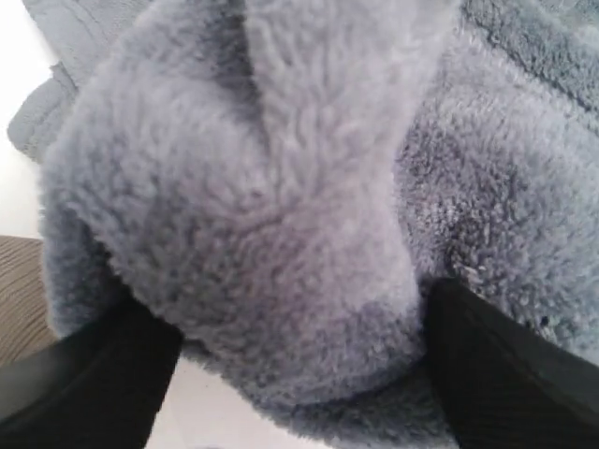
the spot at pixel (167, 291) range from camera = 8.4 centimeters
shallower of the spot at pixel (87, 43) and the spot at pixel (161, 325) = the spot at pixel (161, 325)
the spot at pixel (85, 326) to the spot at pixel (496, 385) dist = 7.7 centimeters
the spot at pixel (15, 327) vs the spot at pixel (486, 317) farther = the spot at pixel (15, 327)
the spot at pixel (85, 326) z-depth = 8.8 centimeters
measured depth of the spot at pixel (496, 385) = 8.4 centimeters
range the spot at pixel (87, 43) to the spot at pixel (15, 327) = 14.0 centimeters
